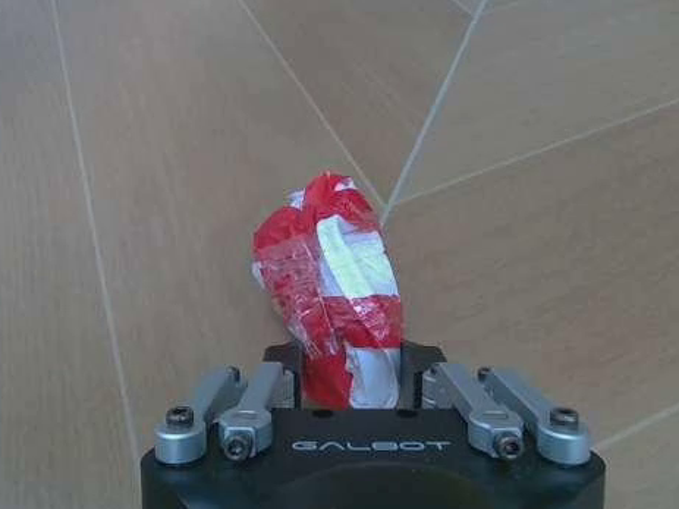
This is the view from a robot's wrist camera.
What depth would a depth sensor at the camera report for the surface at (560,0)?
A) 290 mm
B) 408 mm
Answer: B) 408 mm
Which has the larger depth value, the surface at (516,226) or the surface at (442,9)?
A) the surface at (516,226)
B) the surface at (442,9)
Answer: B) the surface at (442,9)
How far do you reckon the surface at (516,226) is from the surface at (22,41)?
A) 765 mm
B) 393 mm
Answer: B) 393 mm
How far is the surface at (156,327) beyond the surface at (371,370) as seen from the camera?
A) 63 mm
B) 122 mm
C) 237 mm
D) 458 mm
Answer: A) 63 mm
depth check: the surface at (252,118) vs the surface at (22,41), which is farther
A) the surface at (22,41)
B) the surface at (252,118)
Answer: A) the surface at (22,41)
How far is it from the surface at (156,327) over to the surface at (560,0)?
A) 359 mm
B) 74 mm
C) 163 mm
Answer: A) 359 mm
